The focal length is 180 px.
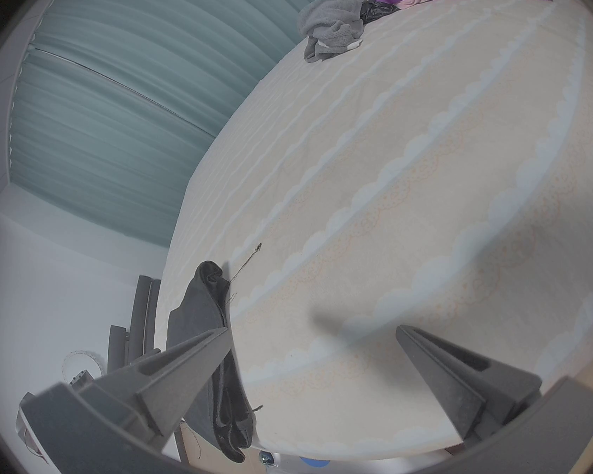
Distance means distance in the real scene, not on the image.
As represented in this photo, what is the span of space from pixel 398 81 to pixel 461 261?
19.6cm

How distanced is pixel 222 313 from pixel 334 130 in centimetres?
25.4

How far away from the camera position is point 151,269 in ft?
6.164

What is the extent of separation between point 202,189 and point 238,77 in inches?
44.62

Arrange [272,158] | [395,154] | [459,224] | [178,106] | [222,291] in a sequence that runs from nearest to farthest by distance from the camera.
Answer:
[459,224], [395,154], [222,291], [272,158], [178,106]

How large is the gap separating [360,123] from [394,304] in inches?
6.74

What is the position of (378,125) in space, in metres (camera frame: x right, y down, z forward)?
(0.075, -0.104, 0.145)

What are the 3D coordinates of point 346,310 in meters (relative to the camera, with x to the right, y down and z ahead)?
(0.033, 0.049, 0.113)

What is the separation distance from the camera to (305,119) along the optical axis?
246mm

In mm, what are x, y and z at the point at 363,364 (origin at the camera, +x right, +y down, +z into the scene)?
(39, 76, 91)

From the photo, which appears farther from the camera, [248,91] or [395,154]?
[248,91]

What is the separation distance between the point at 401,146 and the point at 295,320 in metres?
0.164

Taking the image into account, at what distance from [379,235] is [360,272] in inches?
1.08

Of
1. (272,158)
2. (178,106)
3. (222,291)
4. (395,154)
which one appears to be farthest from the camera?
(178,106)

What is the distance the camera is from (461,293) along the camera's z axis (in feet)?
0.227

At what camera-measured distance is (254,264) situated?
0.208 m

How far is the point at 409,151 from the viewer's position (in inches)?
4.57

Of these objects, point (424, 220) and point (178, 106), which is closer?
point (424, 220)

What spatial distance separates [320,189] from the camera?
0.562 feet

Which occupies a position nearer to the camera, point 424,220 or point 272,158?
point 424,220

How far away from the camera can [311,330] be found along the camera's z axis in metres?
0.126

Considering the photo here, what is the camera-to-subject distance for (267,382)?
0.443ft

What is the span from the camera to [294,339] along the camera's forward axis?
133mm
